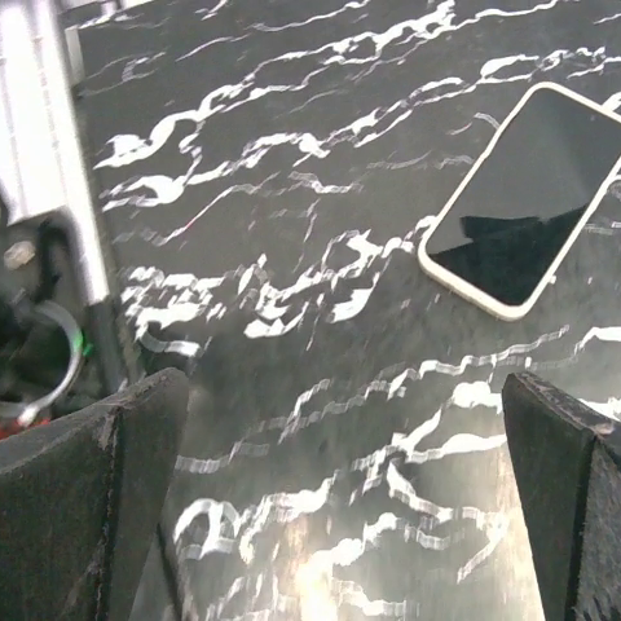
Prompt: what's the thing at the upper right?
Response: It's a phone with a dark screen and a pale rim.

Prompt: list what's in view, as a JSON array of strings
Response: ["phone", "black marble-patterned surface", "gripper fingers", "silvery metal bar", "dark equipment with a ring-shaped part"]

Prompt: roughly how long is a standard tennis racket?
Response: A standard adult tennis racket is about 69 cm (27 inches) long.

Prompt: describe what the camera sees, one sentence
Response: A view between two dark gripper fingers of a black marble-patterned surface with white veins, with a light-rimmed phone lying on it and some metal and dark equipment along the left edge.

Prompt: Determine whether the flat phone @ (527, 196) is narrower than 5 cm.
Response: No.

